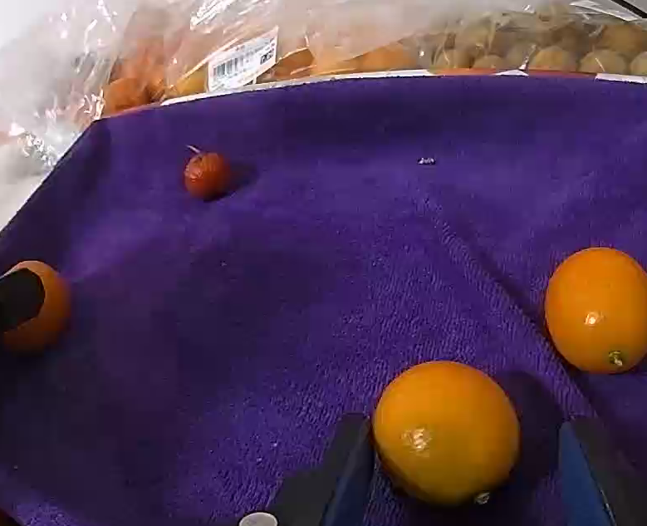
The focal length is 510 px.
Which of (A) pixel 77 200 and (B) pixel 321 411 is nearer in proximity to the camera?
(B) pixel 321 411

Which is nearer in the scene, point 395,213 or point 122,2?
point 395,213

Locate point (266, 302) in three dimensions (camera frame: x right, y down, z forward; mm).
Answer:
(-21, 14, 183)

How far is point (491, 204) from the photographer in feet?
0.598

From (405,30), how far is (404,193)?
0.119 metres

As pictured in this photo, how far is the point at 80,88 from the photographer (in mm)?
331

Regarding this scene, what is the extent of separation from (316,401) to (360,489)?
0.052 meters

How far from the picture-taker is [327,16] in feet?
0.941

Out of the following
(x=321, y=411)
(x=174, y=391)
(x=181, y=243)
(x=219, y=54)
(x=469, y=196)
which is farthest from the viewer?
(x=219, y=54)

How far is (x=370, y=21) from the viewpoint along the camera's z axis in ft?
0.895

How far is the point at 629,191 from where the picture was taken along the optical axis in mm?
158

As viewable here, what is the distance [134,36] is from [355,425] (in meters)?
0.342

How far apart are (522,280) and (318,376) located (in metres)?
0.070

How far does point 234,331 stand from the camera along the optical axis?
0.583 feet

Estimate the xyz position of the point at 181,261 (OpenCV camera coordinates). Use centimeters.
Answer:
(-6.2, -0.1, 21.6)

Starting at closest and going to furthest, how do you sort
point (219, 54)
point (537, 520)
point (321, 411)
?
point (537, 520) < point (321, 411) < point (219, 54)

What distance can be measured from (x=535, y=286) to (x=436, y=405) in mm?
65

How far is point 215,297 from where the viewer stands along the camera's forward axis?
193 millimetres

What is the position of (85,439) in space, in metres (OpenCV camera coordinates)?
(-0.090, 0.059, 0.163)

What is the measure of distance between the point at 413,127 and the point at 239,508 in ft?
0.540

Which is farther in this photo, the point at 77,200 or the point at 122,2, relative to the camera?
the point at 122,2

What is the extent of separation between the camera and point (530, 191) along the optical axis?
179 mm

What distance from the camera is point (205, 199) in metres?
0.241
